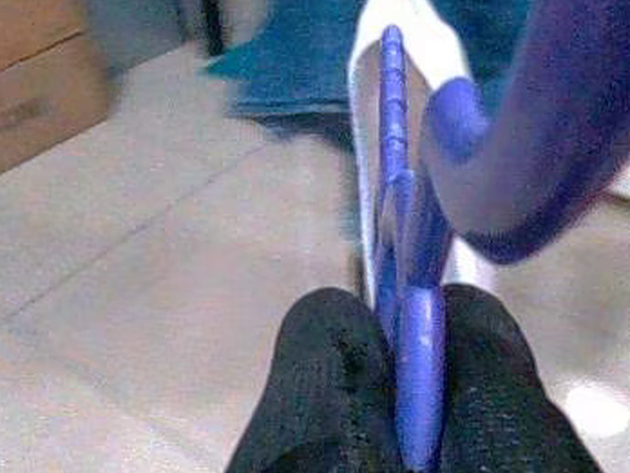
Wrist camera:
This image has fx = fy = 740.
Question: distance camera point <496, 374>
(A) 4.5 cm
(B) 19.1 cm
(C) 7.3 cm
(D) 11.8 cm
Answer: (C)

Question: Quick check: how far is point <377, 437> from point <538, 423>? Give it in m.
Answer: 0.015 m

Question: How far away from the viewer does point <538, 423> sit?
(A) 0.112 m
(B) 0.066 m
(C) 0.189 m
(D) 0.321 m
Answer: (B)

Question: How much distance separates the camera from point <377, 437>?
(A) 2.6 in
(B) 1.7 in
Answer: (A)

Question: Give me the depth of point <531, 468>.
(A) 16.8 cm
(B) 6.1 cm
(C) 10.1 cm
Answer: (B)

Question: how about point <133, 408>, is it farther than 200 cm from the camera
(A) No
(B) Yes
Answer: (A)

